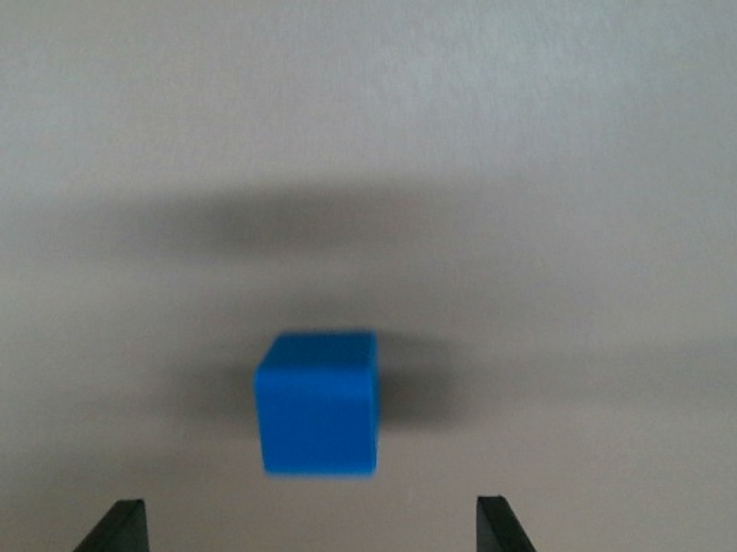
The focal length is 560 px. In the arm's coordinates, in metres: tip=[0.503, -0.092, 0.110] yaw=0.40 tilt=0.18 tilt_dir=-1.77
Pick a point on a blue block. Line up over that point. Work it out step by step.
Blue block: pixel (314, 386)
Going straight down, the gripper lands at: (338, 406)
Offset right in the image ≈ -0.009 m
Offset up in the image ≈ 0.008 m
Image right, in the arm's axes = (cos(yaw), sin(yaw)) = (cos(0.40), sin(0.40)) = (0.921, 0.389)
Image up, in the arm's axes = (-sin(yaw), cos(yaw)) = (-0.389, 0.921)
Move = offset right × image right + offset up × image up = -0.009 × (0.921, 0.389) + 0.008 × (-0.389, 0.921) = (-0.011, 0.004) m
New position = tip + move = (0.503, -0.092) + (-0.011, 0.004) = (0.492, -0.088) m
Distance to move = √((-0.011)² + 0.004²) = 0.012 m
Already lined up (within 0.02 m)? 0.012 < 0.02, so yes
